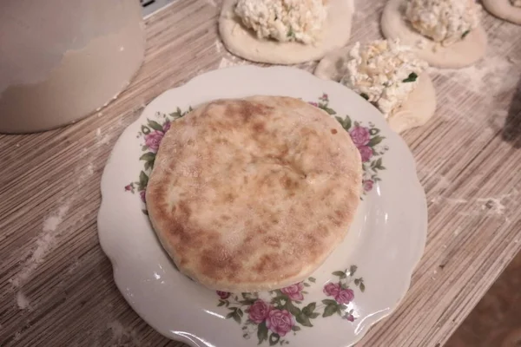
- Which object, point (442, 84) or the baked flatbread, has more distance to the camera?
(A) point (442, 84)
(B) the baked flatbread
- (A) point (442, 84)
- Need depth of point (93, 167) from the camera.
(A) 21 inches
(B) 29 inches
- (A) 21 inches
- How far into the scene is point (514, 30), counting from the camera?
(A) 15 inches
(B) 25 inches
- (B) 25 inches
